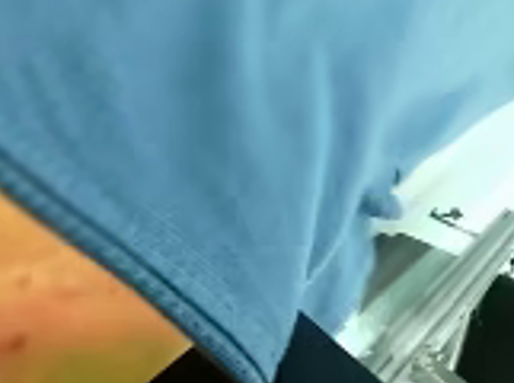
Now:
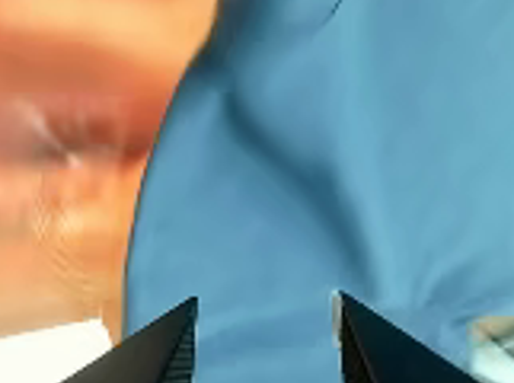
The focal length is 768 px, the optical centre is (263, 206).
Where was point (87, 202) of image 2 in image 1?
out of view
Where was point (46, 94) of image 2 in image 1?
out of view
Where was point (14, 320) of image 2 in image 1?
out of view
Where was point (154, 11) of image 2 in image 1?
out of view
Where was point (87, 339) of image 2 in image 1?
out of view
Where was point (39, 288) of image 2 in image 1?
out of view
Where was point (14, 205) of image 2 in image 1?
out of view
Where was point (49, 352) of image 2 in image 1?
out of view
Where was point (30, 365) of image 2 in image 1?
out of view
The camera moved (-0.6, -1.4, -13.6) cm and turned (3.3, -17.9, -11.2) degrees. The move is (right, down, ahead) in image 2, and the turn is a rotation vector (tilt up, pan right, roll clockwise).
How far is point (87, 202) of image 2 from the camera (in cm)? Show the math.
In image 1: out of view, so can't triangulate
Depth ≈ 29.1 cm
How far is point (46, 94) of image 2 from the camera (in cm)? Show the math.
In image 1: out of view, so can't triangulate
Depth ≈ 26.0 cm
